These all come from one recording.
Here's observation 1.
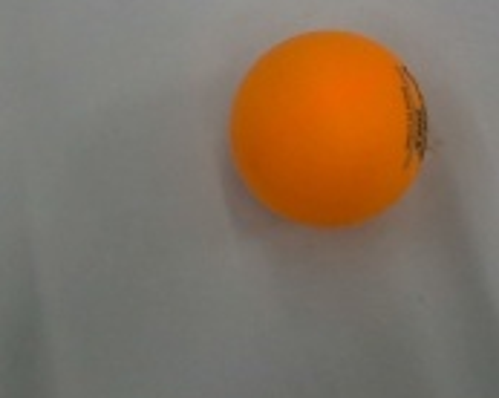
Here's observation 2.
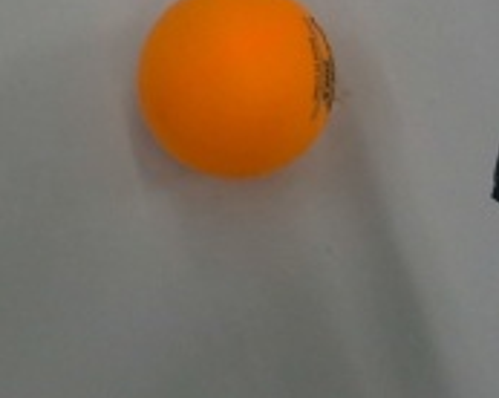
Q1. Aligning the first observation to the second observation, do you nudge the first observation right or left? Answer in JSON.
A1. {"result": "left"}

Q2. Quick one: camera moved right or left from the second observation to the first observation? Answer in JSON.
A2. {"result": "left"}

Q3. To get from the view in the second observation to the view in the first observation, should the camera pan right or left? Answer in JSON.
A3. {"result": "left"}

